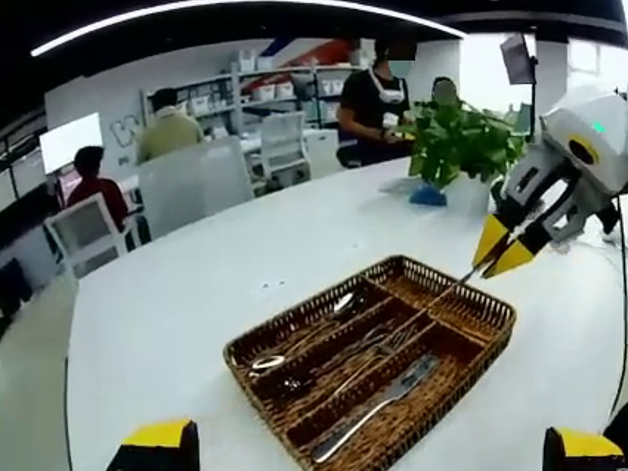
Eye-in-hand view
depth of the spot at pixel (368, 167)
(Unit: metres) Maybe 1.411 metres.
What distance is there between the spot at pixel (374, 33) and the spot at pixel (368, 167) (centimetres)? That's roughly 545.6 centimetres.
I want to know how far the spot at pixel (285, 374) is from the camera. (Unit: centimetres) I'd estimate 36.9 centimetres.
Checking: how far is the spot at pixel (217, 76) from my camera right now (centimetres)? It's about 441.6 centimetres away.
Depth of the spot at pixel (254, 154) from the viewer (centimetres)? I'd say 288.2 centimetres.
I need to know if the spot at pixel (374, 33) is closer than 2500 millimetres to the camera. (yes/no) no
